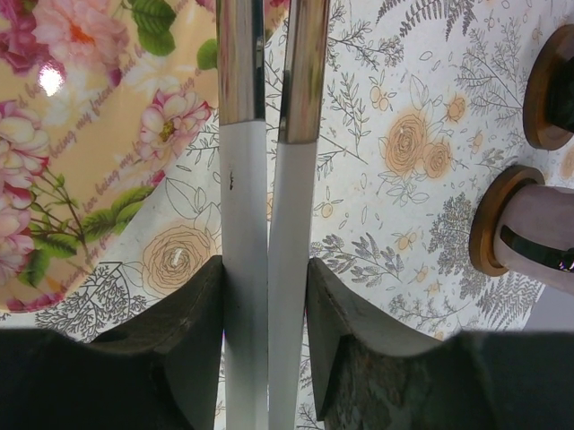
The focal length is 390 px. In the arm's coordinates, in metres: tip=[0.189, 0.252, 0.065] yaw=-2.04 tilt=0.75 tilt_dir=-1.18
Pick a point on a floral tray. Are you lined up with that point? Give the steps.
Floral tray: at (51, 93)
Going straight down, the gripper lands at: (203, 221)
Error right in the image ≈ -0.060 m
Error up in the image ≈ 0.064 m
Image right, in the arm's axes = (cos(yaw), sin(yaw)) = (cos(-2.04), sin(-2.04)) = (-0.452, -0.892)
Image up, in the arm's axes = (-sin(yaw), cos(yaw)) = (0.892, -0.452)
Move = error right × image right + error up × image up = -0.060 × (-0.452, -0.892) + 0.064 × (0.892, -0.452) = (0.084, 0.025) m
Goal = tip + move = (0.189, 0.252) + (0.084, 0.025) = (0.273, 0.277) m
Distance to move = √(0.084² + 0.025²) = 0.088 m
Lined up (within 0.02 m)? 0.088 ≥ 0.02, so no
